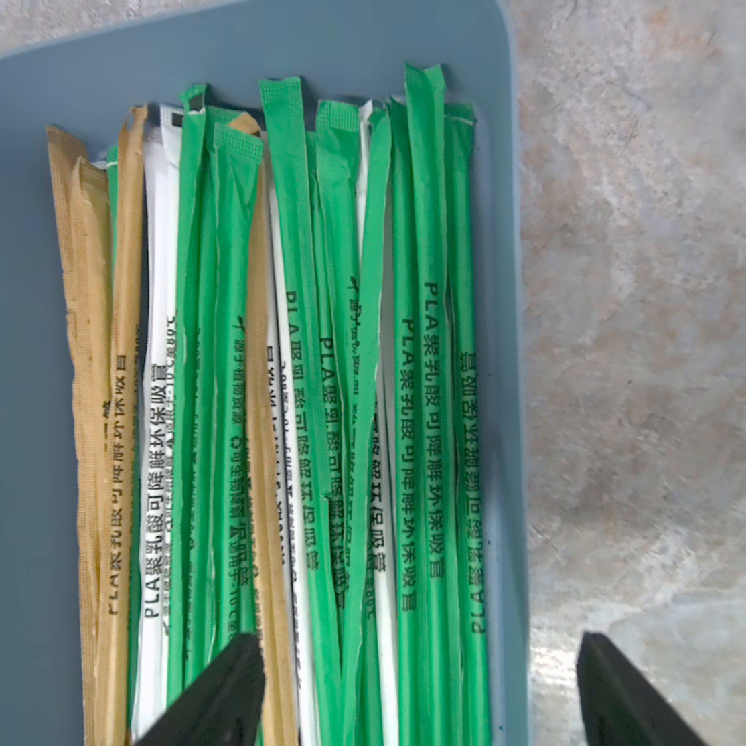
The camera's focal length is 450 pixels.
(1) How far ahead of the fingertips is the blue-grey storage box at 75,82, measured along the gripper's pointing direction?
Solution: 124 millimetres.
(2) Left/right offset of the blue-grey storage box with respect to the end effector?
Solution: 129 millimetres left.
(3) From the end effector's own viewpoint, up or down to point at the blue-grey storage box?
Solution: Up.
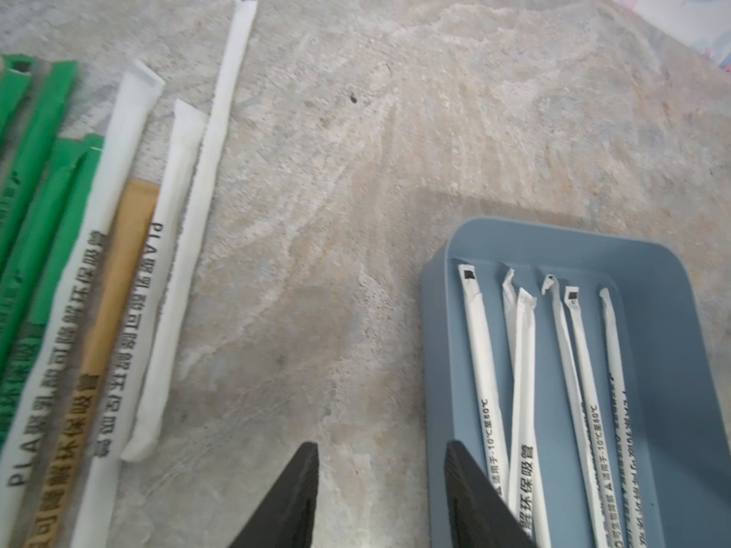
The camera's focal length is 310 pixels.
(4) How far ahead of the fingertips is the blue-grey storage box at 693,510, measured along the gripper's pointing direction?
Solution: 44 millimetres.
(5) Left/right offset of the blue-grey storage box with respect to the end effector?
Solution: 188 millimetres right.
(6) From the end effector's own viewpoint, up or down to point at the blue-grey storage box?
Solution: Down.
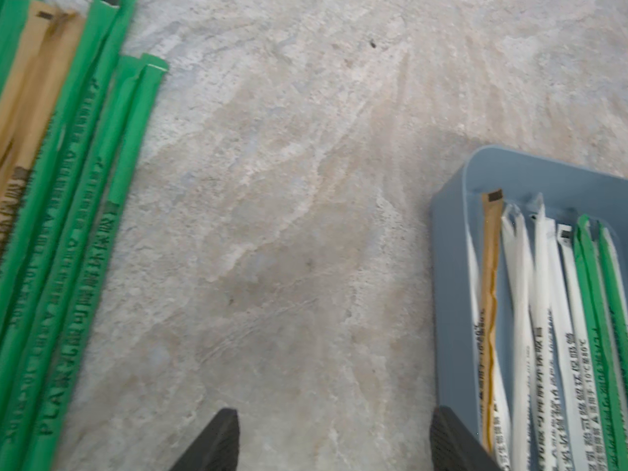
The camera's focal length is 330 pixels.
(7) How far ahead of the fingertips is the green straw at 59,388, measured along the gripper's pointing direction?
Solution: 28 millimetres.
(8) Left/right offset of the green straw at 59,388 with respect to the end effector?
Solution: 109 millimetres left.
